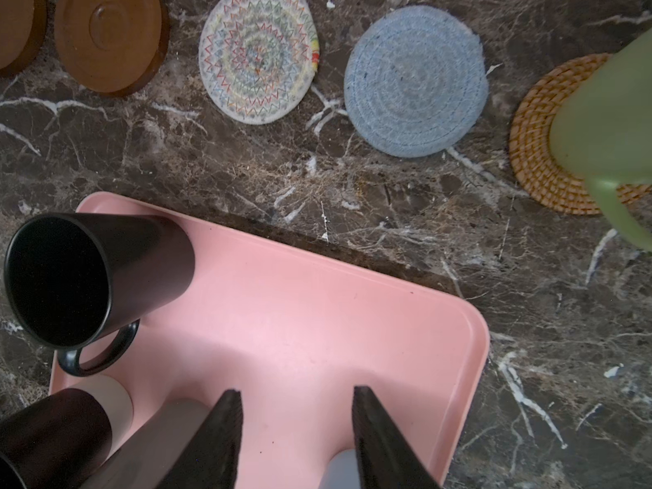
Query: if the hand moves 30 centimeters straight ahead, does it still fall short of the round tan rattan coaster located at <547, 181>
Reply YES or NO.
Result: NO
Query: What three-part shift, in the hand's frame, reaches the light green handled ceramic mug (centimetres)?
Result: 16.9 centimeters right; 7.0 centimeters up; 9.2 centimeters forward
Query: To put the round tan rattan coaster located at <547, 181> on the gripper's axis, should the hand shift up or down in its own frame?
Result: up
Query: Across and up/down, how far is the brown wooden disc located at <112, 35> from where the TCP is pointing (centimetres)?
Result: 17.1 centimeters left; 13.6 centimeters up
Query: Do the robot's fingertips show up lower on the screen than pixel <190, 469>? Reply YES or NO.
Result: NO
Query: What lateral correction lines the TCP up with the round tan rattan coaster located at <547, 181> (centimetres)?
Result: 18.6 centimeters right
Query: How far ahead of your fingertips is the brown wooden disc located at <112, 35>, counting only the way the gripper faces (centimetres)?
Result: roughly 24.3 centimeters
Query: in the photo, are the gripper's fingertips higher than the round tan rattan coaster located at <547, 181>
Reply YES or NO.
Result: NO
